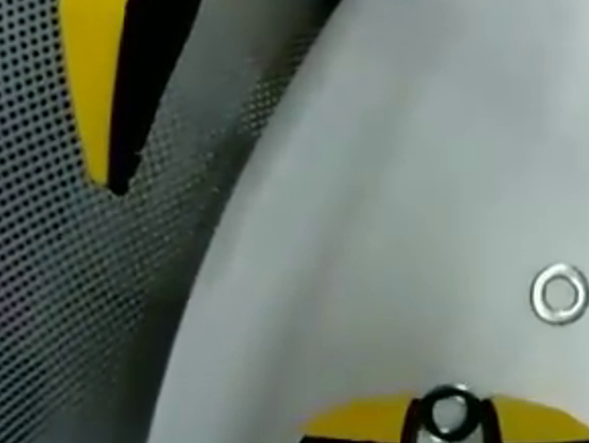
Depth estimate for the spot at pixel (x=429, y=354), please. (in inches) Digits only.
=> 4.7
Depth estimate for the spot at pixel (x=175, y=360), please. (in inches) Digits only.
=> 5.8
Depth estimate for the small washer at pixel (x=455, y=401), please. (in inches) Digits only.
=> 4.5
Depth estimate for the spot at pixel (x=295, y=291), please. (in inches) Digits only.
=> 5.4
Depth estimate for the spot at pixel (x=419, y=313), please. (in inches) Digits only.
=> 4.9
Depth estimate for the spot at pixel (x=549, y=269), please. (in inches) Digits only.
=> 4.5
